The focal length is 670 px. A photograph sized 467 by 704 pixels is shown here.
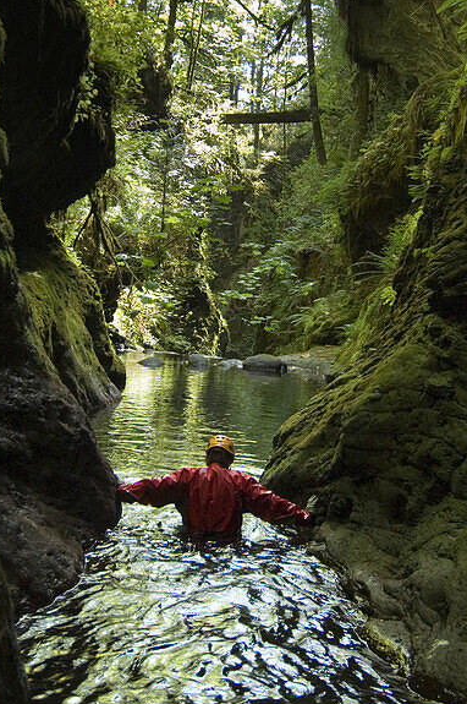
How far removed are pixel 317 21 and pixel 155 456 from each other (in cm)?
1606

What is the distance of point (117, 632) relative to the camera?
390 cm

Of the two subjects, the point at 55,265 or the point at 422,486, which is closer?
the point at 422,486

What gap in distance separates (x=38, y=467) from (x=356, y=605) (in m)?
2.27

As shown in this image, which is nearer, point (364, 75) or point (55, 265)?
point (55, 265)

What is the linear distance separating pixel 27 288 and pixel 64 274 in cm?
229

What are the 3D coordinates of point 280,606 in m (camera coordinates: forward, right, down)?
(4.39, 0.28, 1.49)

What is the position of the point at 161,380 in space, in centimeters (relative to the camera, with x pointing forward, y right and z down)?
(1605, -168, 57)

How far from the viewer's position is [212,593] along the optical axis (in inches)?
179

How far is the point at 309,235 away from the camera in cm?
2304

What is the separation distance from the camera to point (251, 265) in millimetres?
35158

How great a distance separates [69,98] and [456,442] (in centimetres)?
526

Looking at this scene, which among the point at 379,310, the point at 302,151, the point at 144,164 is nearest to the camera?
the point at 379,310

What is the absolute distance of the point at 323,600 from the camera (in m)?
4.54

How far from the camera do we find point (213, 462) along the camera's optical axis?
18.3ft

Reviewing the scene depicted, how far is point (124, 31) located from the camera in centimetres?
965

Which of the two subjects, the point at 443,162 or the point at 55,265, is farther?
the point at 55,265

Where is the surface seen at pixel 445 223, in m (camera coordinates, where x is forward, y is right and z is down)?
(5.81, 1.86, -1.14)

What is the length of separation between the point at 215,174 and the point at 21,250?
11556 mm

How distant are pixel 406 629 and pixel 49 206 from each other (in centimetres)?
666

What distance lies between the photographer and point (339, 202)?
14469 millimetres

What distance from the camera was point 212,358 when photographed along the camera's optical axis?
24673mm

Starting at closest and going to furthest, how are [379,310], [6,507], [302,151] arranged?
[6,507] → [379,310] → [302,151]
